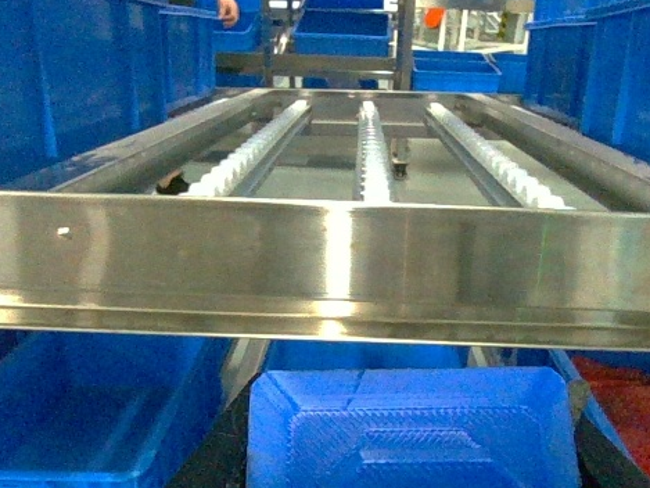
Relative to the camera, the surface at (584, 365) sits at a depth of 984 mm.
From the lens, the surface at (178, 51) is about 992 mm away.
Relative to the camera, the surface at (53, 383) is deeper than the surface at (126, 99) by 358 mm.
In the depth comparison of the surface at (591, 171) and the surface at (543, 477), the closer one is the surface at (543, 477).
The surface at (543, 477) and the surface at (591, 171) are 574 mm apart.
